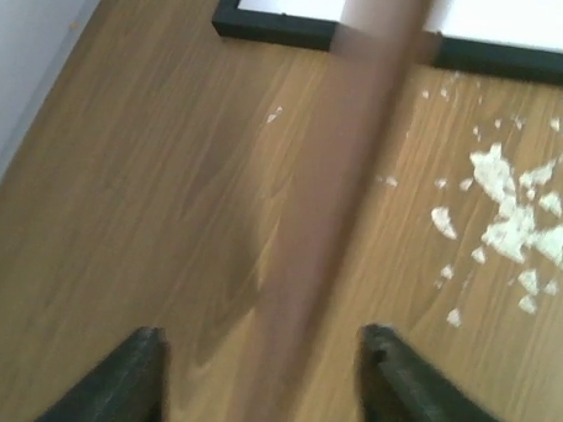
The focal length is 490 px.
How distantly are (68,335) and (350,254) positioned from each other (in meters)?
0.266

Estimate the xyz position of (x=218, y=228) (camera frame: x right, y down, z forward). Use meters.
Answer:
(-0.056, 0.015, 0.431)

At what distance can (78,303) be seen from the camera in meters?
0.444

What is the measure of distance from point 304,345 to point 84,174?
27.5cm

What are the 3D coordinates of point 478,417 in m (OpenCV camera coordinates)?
(0.024, 0.025, 0.062)

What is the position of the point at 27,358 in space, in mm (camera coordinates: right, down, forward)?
(-235, 137, 442)

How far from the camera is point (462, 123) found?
406mm

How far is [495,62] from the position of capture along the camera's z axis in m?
0.395

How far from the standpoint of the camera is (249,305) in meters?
0.408

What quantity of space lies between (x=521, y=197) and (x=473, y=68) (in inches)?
4.54

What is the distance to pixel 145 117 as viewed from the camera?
480 mm

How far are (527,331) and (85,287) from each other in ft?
1.215

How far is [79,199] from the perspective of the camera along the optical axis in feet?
1.551

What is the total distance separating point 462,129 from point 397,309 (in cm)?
15.8

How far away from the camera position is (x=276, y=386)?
0.387 meters

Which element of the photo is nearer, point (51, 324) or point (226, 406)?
point (226, 406)

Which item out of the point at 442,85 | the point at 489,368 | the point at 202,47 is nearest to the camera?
the point at 489,368

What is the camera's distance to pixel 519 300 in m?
0.364

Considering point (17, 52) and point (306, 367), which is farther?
point (17, 52)

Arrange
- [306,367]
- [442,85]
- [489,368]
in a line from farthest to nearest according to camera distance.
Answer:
[442,85] → [306,367] → [489,368]

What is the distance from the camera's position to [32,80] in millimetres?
529

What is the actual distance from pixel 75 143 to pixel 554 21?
0.459 m
